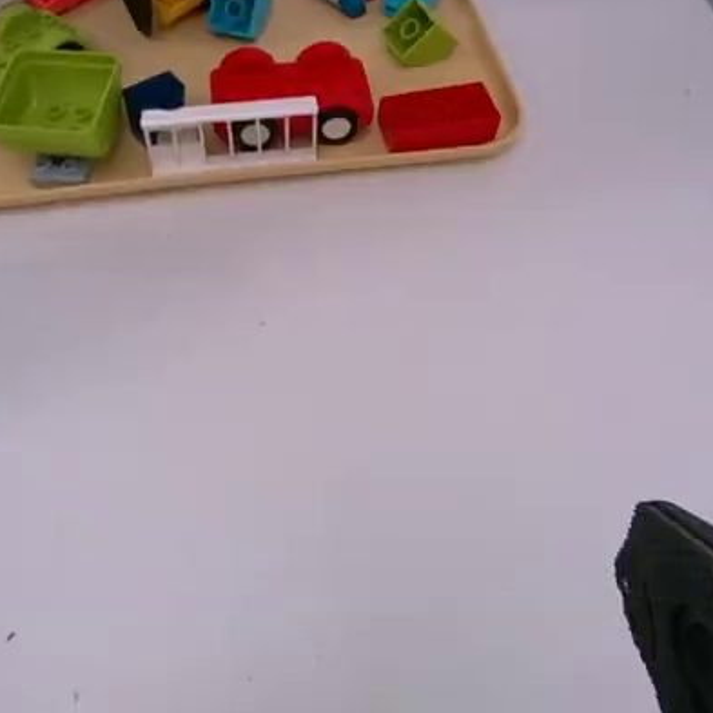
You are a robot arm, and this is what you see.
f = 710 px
> Still short of the red vehicle @ 325,73 after the jaws advance 63cm straight ahead? Return JSON.
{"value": false}
> Would you need to slide right to line up with the red vehicle @ 325,73? Return JSON.
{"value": true}
